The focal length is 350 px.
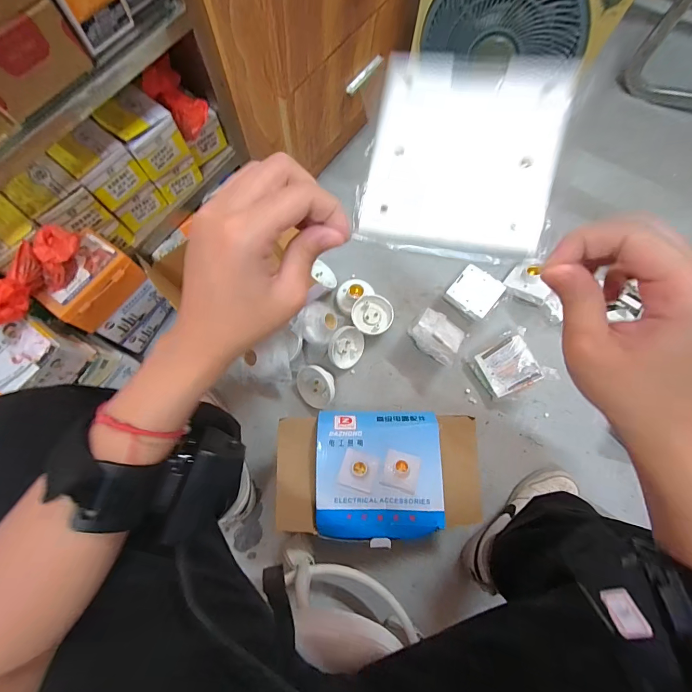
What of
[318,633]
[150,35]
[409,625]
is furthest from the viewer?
[409,625]

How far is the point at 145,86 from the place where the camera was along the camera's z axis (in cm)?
50.7

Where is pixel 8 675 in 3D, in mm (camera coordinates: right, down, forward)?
(-163, 159, 167)

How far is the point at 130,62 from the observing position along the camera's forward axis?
447mm

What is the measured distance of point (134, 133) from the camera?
0.498m

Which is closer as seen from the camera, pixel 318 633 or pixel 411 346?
pixel 318 633

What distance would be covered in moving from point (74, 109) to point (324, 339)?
1.501ft

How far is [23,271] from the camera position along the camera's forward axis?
1.471 ft

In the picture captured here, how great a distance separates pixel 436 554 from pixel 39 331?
680mm

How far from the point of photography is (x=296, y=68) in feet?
1.633

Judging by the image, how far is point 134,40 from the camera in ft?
1.428

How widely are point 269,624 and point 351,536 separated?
0.573 ft

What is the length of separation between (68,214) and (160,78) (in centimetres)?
24.0

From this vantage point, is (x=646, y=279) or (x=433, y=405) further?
(x=433, y=405)

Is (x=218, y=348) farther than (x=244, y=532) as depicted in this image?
No

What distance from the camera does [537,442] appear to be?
63.9 cm

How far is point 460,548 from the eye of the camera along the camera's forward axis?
0.584 meters

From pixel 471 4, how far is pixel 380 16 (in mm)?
150

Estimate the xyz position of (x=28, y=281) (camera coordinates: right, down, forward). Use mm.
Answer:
(-413, -84, 451)

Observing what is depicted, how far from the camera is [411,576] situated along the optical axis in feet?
1.879

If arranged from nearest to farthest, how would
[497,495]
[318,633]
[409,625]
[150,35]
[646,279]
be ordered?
[646,279]
[318,633]
[150,35]
[409,625]
[497,495]

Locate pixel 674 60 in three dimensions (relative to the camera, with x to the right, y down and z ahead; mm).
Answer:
(978, -850, 1034)

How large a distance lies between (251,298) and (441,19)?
725 mm
